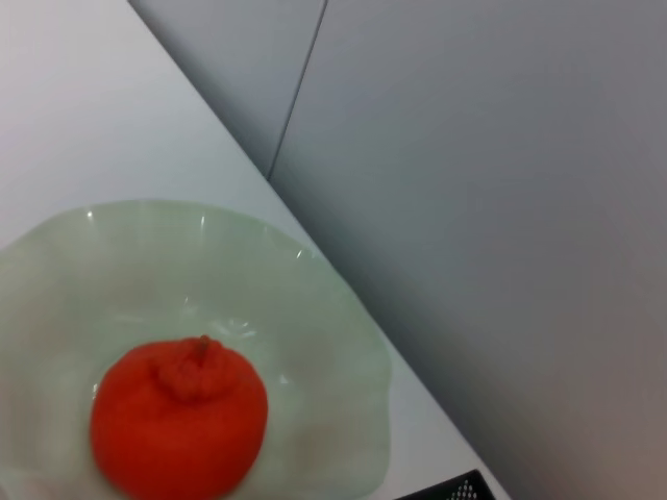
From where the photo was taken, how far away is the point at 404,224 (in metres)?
0.449

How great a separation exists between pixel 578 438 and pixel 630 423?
1.43 inches

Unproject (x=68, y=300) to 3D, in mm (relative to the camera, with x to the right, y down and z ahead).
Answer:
(-148, 27, 346)

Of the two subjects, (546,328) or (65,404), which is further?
(546,328)

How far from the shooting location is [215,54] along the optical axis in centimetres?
57.3

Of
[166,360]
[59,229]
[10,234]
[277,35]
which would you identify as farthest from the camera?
[277,35]

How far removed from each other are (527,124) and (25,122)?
35.8 cm

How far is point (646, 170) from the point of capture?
0.316m

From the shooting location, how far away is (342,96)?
1.523 ft

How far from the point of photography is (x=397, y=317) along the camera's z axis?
47.6cm

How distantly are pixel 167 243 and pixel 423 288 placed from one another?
181 mm

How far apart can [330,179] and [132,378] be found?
251 millimetres

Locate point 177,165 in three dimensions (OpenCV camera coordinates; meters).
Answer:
(-0.127, -0.068, 0.496)

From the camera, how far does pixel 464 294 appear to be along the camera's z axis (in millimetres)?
424

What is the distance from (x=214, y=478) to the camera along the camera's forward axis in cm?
29.3

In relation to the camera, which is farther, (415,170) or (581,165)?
(415,170)

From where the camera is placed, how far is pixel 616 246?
1.106ft

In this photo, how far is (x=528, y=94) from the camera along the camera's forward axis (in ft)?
1.156

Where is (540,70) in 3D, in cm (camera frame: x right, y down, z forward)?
(10.8, -9.8, 34.4)

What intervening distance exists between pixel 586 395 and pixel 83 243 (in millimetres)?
299

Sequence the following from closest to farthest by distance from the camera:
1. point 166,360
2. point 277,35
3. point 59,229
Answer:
point 166,360 → point 59,229 → point 277,35

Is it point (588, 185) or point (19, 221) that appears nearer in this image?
point (588, 185)

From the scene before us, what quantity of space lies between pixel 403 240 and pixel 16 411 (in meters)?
0.265
